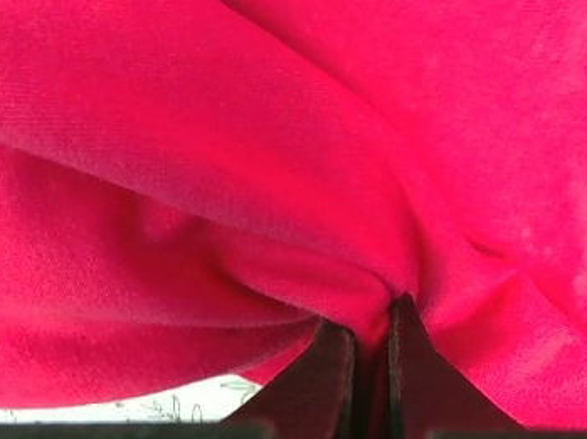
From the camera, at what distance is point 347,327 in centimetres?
12.0

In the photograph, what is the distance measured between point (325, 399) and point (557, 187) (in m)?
0.079

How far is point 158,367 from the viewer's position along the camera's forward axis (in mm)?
144

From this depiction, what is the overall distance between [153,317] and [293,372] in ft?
0.141

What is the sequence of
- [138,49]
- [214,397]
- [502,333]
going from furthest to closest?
[214,397], [502,333], [138,49]

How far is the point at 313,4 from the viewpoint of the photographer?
12.1 centimetres

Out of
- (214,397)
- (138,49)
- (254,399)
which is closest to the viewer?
(254,399)

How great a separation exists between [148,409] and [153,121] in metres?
0.088

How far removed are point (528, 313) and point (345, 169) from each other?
0.183ft

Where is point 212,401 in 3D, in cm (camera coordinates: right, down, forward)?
(-2.0, 4.6, 17.3)

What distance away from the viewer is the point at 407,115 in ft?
0.425

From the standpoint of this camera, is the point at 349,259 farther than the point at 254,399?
Yes

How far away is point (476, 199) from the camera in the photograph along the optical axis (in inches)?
5.39

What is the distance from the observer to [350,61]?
12.5 centimetres

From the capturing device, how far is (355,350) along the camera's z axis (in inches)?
4.34

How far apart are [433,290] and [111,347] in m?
0.067

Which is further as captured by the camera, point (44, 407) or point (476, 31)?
point (44, 407)

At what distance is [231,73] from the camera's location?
0.118 m

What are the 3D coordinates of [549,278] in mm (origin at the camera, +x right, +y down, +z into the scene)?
(59, 14, 146)

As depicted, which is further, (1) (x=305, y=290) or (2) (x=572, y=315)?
(2) (x=572, y=315)

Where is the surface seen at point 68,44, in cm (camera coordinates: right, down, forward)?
(-3.6, -2.8, 11.3)

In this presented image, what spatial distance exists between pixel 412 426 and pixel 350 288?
0.053 metres

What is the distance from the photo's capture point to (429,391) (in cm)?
8.8
